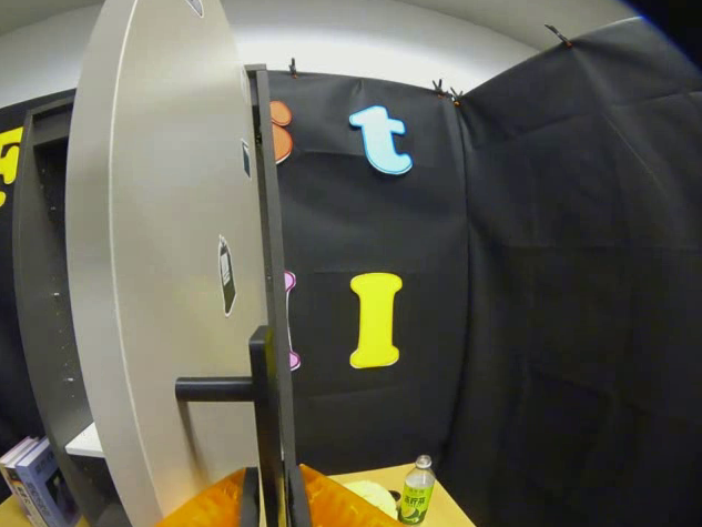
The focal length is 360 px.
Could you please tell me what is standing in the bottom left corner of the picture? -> Books
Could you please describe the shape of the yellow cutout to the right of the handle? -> It is shaped like a capital letter I, with a straight stem and wider ends.
Let me know whether the surface at (307,292) is farther from the camera than 240 centimetres. -> No.
Say which is nearer to the lens: the surface at (18,437) or the surface at (71,508). -> The surface at (71,508).
Seen from the camera, which is farther off, the bottle at (416,492) or the surface at (429,70)? -> The surface at (429,70).
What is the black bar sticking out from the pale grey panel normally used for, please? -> Pulling the door open or closed
distance camera the surface at (61,212)
In cm, please. No need to be exact. -> About 46 centimetres.
